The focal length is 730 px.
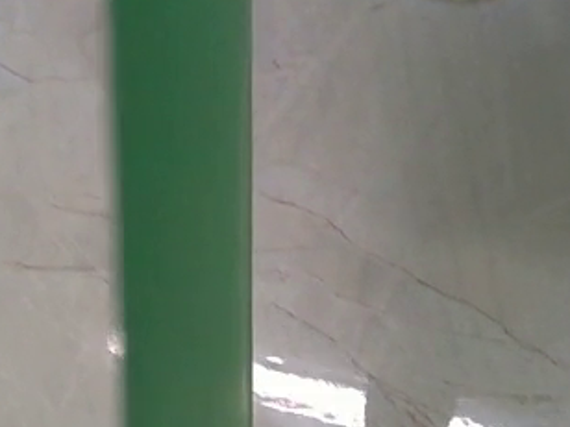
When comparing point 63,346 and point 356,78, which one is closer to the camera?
point 356,78

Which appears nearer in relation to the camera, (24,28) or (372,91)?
(372,91)

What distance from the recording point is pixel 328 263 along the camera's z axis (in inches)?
6.52

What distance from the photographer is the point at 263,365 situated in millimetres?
175

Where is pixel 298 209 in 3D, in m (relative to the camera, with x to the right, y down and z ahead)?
(0.003, -0.001, 0.166)

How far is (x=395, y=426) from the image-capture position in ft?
0.545

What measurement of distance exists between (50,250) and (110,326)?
2.6 centimetres

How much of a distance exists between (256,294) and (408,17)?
7.0 centimetres

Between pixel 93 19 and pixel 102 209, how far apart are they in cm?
4.7

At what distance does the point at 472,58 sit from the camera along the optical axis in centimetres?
15.0

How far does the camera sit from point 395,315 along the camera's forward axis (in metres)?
0.162

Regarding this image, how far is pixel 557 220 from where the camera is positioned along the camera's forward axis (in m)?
0.149

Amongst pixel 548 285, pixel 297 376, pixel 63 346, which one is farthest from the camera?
pixel 63 346

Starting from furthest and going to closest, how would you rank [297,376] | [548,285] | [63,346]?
[63,346] → [297,376] → [548,285]

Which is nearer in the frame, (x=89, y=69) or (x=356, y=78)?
(x=356, y=78)

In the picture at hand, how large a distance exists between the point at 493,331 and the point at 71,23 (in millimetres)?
122

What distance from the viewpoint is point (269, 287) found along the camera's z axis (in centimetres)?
17.1

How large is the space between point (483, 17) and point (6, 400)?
0.531 ft

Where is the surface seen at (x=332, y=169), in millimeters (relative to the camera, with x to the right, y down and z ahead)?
(10, -10, 162)

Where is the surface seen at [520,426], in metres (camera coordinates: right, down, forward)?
(0.051, 0.046, 0.157)

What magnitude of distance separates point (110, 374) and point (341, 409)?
64 millimetres

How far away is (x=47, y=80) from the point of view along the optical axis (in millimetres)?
183

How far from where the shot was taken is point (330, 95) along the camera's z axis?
0.160m
